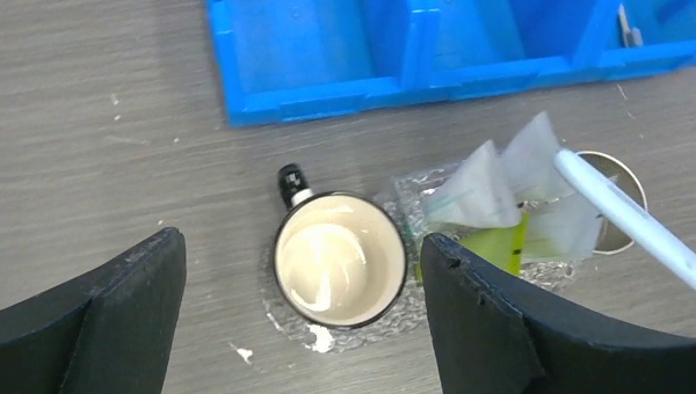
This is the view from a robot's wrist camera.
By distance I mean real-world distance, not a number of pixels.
1. Between the spot at (30, 358) and the spot at (24, 271), how far is it?
about 382 mm
2. Between the spot at (658, 17) and the spot at (55, 84), how far is it?
about 591 mm
3. Between the spot at (580, 300) and the spot at (544, 332), how far is it?
about 411 mm
4. Nearer to camera: the spot at (55, 84), or the spot at (658, 17)?
the spot at (55, 84)
